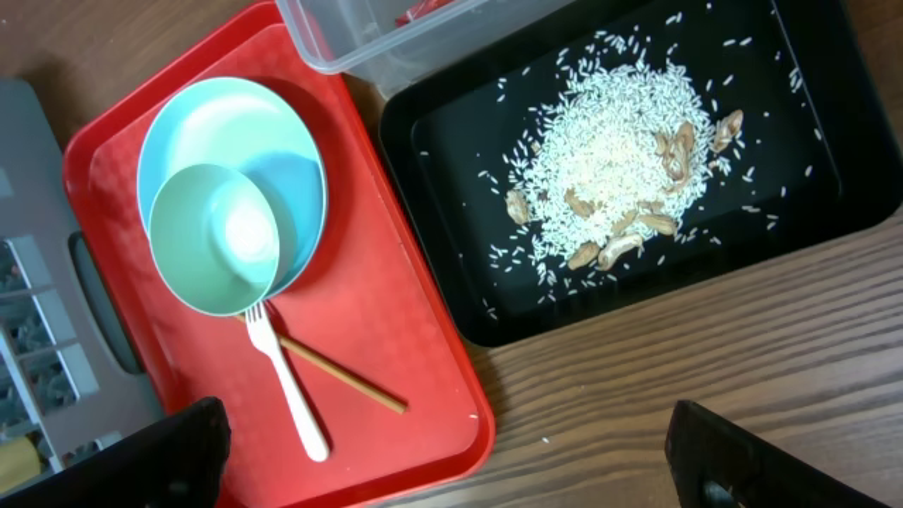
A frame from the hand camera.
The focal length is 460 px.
How much do the fingers need to go left or right to get in line with the light blue bowl at (x=227, y=126)? Measure in centimetres. 18.7 centimeters to the left.
Which of the black tray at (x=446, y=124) and the mint-green bowl at (x=212, y=225) has the smaller distance to the fingertips? The black tray.
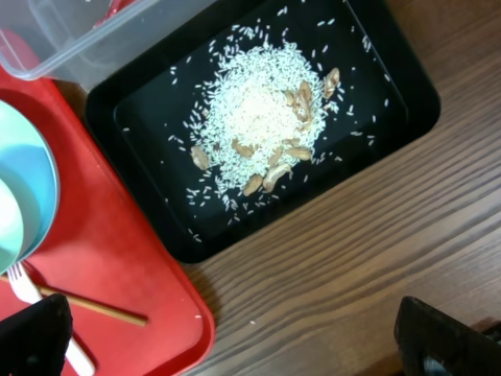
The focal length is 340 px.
How much do the fingers need to go left or right to get in line with the white fork? Measure in centimetres. 22.9 centimeters to the left.
